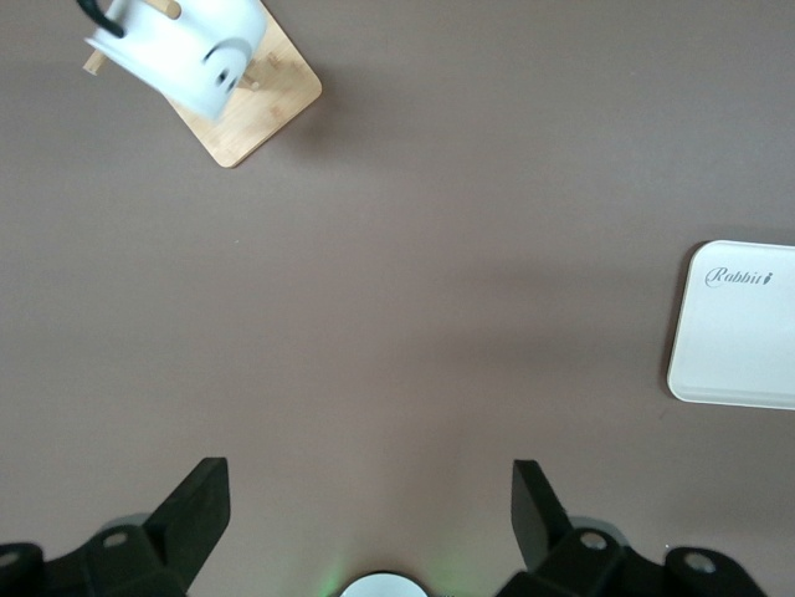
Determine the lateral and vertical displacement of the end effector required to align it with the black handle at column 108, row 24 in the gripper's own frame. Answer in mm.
It's 163 millimetres left and 216 millimetres up.
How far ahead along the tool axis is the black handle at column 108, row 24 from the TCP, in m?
0.137 metres from the fingertips.
